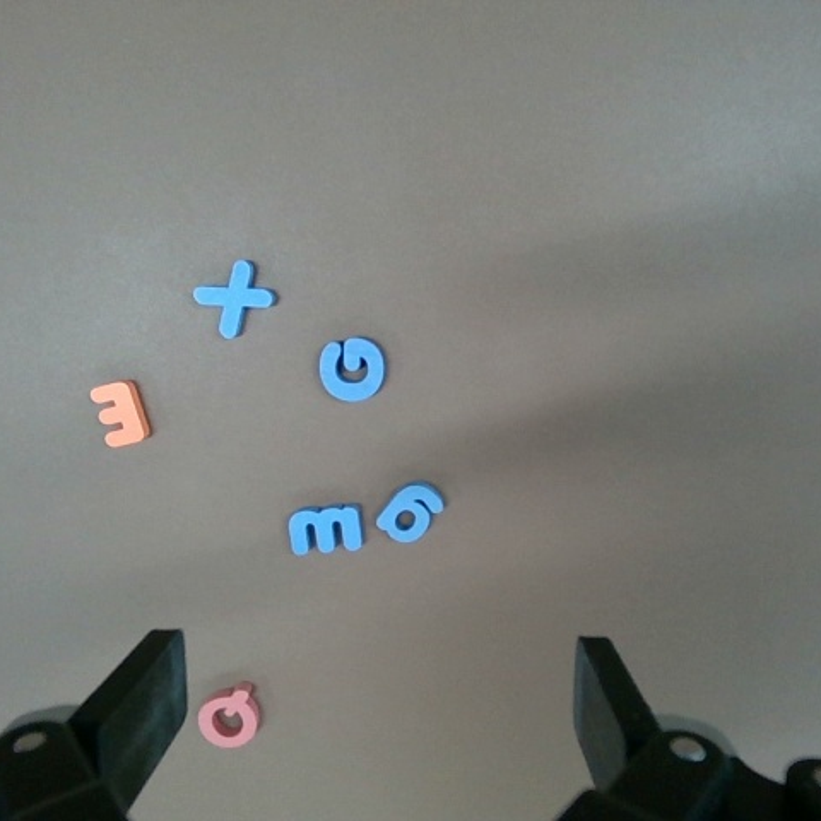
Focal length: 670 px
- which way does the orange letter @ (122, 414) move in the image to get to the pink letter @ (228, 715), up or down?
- Down.
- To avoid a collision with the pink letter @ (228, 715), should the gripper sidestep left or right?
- Right.
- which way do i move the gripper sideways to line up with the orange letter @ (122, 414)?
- Left.
